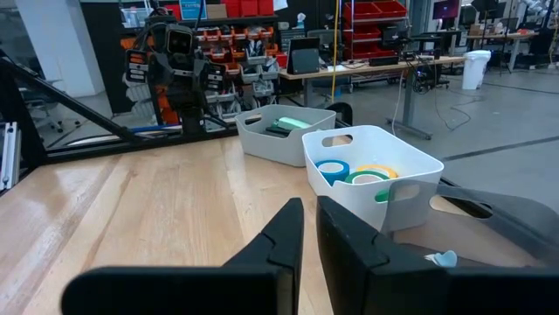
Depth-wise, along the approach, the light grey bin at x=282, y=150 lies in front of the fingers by 43.0 cm.
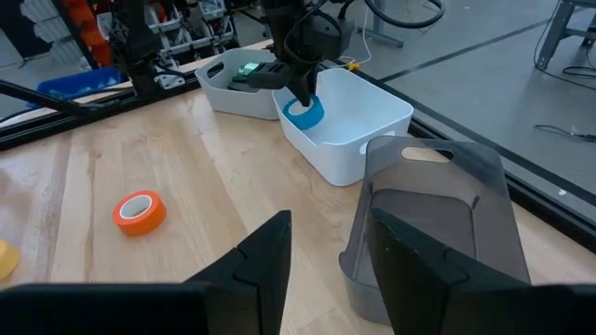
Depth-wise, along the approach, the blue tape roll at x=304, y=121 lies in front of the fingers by 38.3 cm.
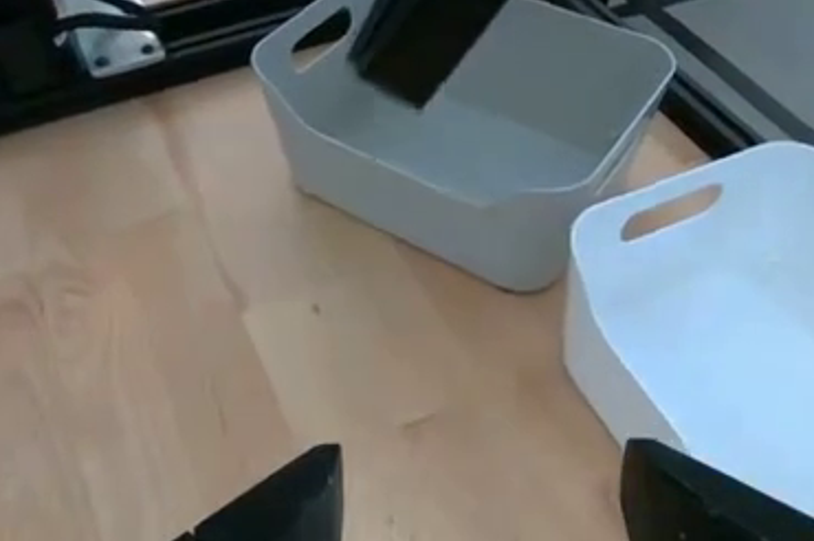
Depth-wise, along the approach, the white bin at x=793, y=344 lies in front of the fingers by 23.8 cm.
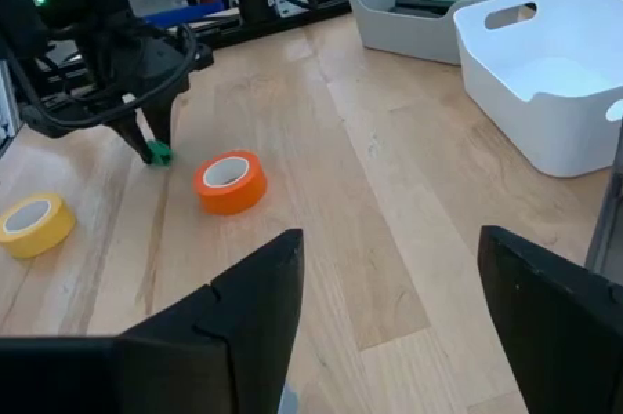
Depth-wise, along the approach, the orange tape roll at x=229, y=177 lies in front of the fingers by 28.2 cm.
